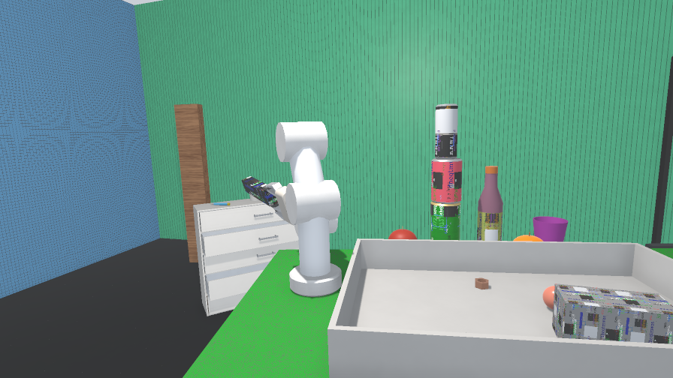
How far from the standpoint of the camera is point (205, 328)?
2.078 meters

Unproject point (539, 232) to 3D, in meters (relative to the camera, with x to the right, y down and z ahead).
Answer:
(0.519, 0.112, 0.898)

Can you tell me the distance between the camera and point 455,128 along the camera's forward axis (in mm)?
858

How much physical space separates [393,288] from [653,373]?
412 millimetres

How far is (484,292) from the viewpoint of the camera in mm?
704

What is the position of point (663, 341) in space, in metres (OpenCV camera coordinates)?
(0.435, 0.203, 0.468)

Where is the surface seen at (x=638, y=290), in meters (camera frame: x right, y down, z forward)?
(0.593, 0.199, 0.689)

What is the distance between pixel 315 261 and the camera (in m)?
0.723

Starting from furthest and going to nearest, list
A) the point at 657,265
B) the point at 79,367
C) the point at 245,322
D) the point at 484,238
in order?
the point at 79,367
the point at 484,238
the point at 657,265
the point at 245,322

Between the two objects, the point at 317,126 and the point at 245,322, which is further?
the point at 317,126

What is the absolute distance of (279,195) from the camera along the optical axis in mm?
997

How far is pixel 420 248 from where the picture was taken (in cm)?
81.7

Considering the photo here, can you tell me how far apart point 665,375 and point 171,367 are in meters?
1.902

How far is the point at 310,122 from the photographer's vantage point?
761mm

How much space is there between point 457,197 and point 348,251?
0.328 metres

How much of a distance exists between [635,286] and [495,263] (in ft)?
0.850

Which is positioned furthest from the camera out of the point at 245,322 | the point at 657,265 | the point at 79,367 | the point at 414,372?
the point at 79,367

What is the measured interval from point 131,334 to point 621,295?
2.311m

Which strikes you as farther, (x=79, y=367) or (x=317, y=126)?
(x=79, y=367)

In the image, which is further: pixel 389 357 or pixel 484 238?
pixel 484 238

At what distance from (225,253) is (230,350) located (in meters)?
1.676

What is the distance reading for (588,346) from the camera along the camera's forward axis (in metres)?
0.408

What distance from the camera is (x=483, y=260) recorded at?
0.799 meters
